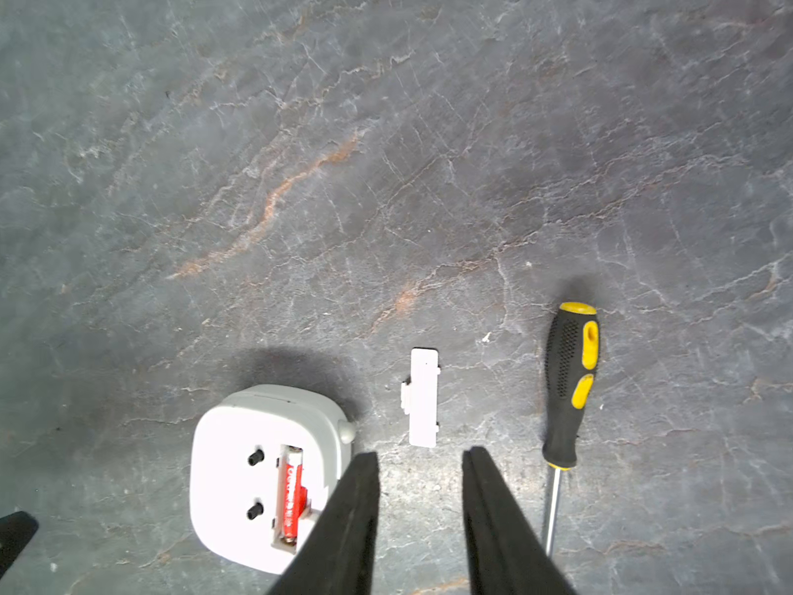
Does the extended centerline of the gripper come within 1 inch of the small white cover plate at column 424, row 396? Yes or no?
no

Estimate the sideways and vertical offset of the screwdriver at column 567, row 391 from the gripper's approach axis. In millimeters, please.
right 76 / down 35

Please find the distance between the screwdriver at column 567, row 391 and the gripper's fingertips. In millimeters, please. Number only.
110

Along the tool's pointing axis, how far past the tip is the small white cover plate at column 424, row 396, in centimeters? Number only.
9.7

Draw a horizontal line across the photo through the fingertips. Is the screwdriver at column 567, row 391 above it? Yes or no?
yes

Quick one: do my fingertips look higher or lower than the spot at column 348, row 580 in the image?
higher

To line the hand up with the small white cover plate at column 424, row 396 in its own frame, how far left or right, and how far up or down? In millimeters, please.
right 1 / down 63

